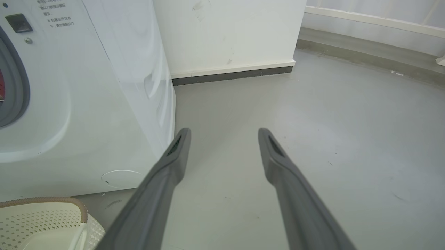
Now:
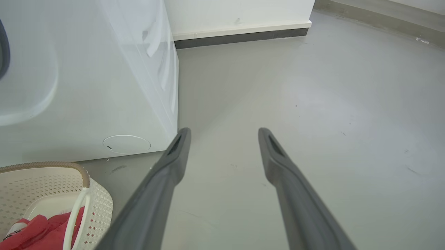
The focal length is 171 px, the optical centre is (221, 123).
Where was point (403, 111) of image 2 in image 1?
[385, 139]
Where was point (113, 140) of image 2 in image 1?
[111, 174]
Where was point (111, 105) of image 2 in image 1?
[113, 142]
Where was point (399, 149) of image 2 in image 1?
[385, 176]
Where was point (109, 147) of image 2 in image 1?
[107, 181]
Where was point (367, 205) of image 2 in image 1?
[360, 233]
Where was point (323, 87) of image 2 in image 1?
[309, 119]
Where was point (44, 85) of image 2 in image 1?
[54, 126]
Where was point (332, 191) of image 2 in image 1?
hidden
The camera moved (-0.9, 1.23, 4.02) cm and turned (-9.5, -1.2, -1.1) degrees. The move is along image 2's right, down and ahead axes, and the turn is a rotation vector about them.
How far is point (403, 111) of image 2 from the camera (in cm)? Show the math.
In image 1: (385, 139)
Lens distortion: too large to triangulate
Estimated depth: about 60.4 cm
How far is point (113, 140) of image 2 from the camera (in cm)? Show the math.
In image 1: (111, 174)
Lens distortion: small
With the camera's turn undone = (111, 174) rotated by (9.5, 1.2, 1.1) degrees = (119, 142)
Shift in x = 119 - 113 = 6 px, too small to triangulate
Estimated depth: about 43.2 cm
